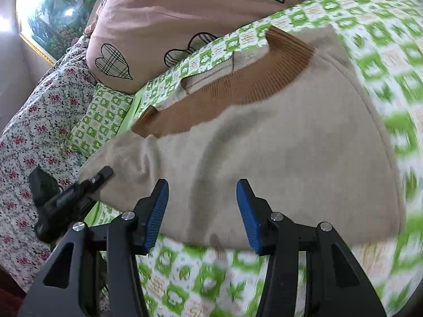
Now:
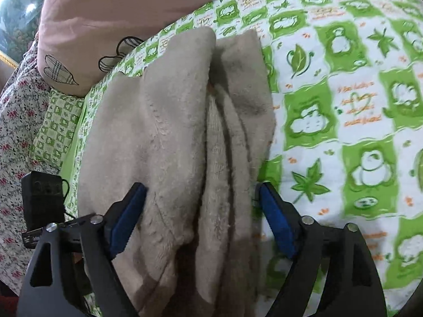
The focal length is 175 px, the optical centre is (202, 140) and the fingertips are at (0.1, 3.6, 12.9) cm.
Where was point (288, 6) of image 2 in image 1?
[343, 15]
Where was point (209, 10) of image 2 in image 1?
[282, 15]
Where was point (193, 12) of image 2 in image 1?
[268, 17]
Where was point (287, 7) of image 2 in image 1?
[343, 16]
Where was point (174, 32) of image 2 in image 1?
[254, 30]
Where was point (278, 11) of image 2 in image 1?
[338, 18]
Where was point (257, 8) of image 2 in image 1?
[321, 16]
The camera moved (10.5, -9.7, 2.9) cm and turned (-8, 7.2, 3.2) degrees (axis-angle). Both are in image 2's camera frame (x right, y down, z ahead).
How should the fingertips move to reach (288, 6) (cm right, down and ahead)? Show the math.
In image 1: (343, 15)
Lens distortion: too large to triangulate
Depth ≈ 12.4 cm
Right of the camera ≈ 9.0 cm
Down from the camera ≈ -14.0 cm
Offset = (right, down, depth) − fingertips = (9.0, -14.0, 12.4) − (0.1, 3.6, 12.9) = (8.9, -17.6, -0.5) cm
Between the fingers? no
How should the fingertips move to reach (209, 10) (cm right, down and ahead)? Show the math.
In image 1: (282, 15)
Lens distortion: too large to triangulate
Depth ≈ 20.6 cm
Right of the camera ≈ 1.1 cm
Down from the camera ≈ -19.3 cm
Offset = (right, down, depth) − fingertips = (1.1, -19.3, 20.6) − (0.1, 3.6, 12.9) = (1.0, -22.9, 7.7) cm
Between the fingers? no
